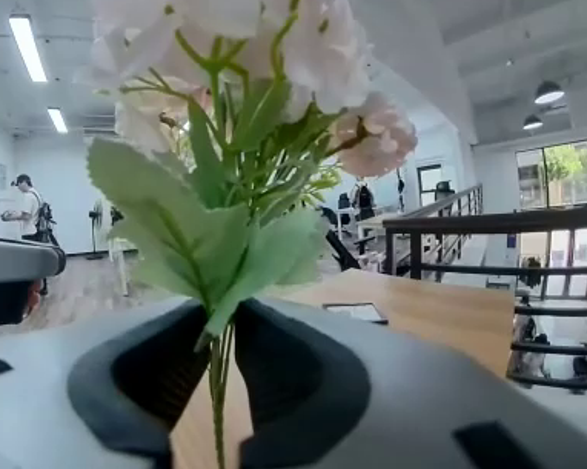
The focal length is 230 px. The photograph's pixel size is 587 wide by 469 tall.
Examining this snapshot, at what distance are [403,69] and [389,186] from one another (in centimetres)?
395.2

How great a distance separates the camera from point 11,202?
2534mm

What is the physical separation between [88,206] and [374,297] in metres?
5.704

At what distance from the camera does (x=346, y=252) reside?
2101 millimetres

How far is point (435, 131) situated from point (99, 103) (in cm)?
739.3

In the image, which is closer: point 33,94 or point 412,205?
point 33,94

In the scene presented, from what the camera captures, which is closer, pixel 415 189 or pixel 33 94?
pixel 33 94

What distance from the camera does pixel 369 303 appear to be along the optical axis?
2.939ft

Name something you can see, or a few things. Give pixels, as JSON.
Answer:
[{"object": "stems", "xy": [220, 379]}]

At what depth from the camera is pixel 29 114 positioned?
7.500ft

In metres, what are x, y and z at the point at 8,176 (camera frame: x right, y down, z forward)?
(-5.821, -0.879, 2.411)

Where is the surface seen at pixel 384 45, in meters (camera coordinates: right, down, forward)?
(0.761, -1.301, 1.372)

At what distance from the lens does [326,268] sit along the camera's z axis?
3921mm

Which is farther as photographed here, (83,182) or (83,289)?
(83,182)

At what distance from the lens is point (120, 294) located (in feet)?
8.264

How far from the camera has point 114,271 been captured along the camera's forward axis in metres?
3.317

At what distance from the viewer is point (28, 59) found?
85.5cm

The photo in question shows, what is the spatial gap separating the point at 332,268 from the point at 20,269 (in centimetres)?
389.3
